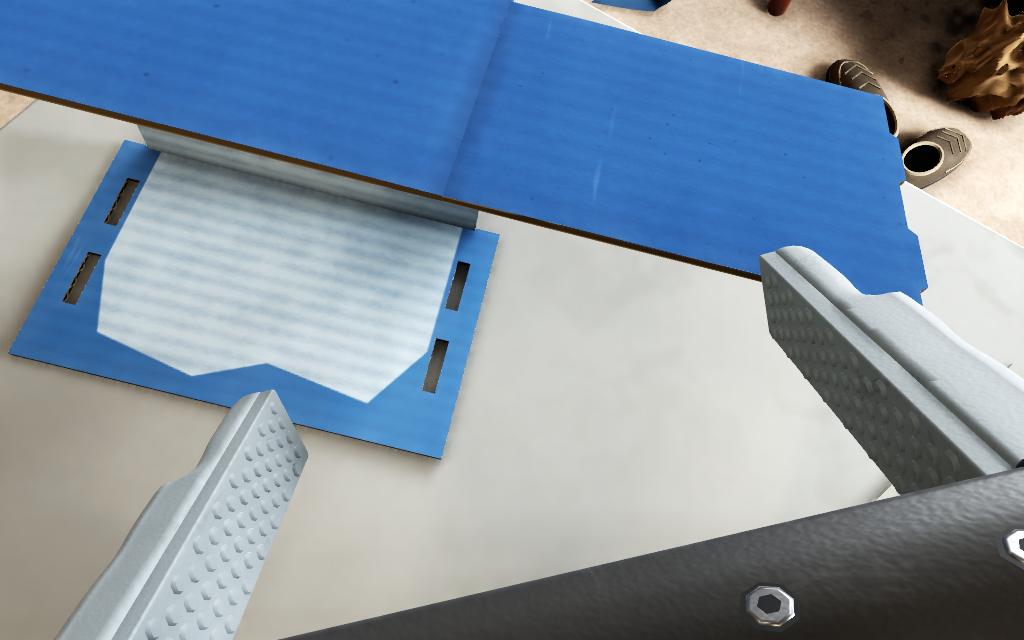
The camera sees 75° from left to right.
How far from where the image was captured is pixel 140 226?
0.995 ft

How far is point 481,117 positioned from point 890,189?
0.118 metres

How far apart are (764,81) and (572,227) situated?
0.309 ft

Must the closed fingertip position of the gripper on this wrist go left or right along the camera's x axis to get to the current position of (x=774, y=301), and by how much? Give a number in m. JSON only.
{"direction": "right", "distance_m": 0.052}

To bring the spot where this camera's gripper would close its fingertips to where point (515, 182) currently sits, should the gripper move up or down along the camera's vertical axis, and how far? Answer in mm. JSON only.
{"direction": "up", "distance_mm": 44}

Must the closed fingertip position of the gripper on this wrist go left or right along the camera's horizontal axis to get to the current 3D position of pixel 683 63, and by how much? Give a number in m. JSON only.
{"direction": "right", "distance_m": 0.052}

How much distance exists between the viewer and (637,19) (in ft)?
4.830

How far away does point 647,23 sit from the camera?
1.471 m

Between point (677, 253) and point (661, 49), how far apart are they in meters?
0.083

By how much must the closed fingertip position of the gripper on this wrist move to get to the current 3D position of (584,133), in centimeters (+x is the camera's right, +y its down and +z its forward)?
(1.8, -6.1, 3.1)

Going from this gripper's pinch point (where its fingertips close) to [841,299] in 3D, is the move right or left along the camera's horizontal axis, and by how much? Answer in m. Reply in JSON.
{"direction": "right", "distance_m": 0.055}

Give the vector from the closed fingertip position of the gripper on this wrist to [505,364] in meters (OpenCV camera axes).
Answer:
(-0.005, 0.011, 0.150)

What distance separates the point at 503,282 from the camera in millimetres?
317

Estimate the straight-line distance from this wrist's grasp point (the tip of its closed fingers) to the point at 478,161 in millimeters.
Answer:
55

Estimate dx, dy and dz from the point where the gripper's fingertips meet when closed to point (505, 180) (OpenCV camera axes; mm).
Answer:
(-3, -45, 17)

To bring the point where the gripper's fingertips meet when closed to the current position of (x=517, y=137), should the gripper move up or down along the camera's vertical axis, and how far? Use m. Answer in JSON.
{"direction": "up", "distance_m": 0.058}

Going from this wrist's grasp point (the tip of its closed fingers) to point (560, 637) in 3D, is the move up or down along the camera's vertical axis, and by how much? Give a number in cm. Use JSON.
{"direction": "down", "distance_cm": 1.8}

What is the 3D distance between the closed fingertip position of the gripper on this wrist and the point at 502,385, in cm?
14.7

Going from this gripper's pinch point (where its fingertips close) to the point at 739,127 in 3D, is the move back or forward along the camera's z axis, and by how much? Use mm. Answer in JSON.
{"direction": "forward", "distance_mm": 43}

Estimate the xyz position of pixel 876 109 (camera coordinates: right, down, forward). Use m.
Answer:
(0.115, -0.066, 0.211)
